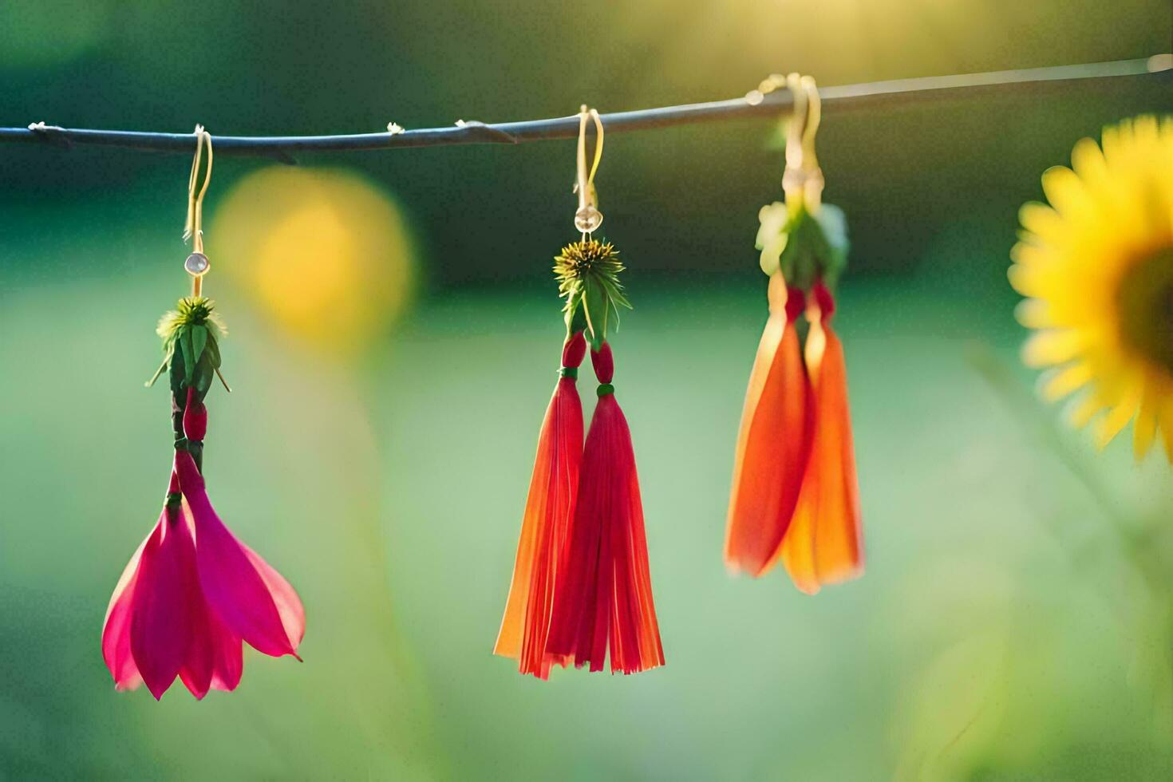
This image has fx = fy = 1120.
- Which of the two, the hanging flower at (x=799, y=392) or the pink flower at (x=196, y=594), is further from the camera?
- The pink flower.
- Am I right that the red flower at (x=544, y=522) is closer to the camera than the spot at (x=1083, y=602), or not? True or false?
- True.
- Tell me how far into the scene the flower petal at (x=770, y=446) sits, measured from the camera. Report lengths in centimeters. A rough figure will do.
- 14 cm.
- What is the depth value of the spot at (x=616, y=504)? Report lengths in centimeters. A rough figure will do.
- 15 cm.
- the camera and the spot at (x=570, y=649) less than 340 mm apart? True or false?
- True.
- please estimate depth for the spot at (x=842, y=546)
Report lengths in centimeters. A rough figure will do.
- 14 cm.
